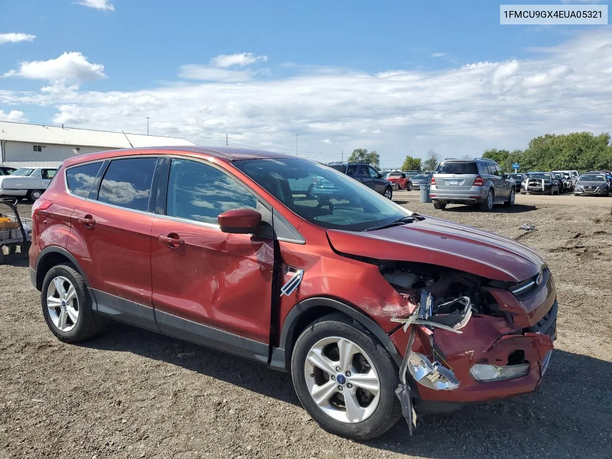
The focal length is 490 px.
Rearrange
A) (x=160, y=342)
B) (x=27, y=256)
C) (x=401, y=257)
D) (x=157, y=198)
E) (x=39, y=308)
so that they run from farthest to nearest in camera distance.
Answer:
(x=27, y=256) → (x=39, y=308) → (x=160, y=342) → (x=157, y=198) → (x=401, y=257)

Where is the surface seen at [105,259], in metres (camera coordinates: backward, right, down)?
(-4.11, -1.67, 0.25)

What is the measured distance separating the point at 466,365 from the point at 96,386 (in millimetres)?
2702

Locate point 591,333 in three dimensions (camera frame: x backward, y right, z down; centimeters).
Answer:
(-482, 280, 102)

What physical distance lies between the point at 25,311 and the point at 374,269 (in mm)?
4466

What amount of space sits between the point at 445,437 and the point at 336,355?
85cm

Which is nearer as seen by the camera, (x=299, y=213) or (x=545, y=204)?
(x=299, y=213)

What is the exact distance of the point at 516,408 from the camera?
339cm

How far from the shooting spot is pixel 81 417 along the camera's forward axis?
327cm

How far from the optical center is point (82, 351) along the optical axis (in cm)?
440

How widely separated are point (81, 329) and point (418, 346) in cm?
314

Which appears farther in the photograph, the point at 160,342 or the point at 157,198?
the point at 160,342

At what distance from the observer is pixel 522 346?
275 cm

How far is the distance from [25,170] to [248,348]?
23060 mm

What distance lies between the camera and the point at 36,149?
193 ft

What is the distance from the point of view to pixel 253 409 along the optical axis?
3.39 metres

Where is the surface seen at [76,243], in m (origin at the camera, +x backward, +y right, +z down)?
(-4.33, -2.02, 0.12)

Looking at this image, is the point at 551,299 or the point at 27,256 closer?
the point at 551,299

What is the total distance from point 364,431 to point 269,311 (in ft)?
3.04

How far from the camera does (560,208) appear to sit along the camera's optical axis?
1794cm

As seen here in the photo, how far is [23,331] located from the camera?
16.0 ft

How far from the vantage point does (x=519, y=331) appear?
2818mm

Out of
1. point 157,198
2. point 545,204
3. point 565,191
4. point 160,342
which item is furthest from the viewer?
point 565,191
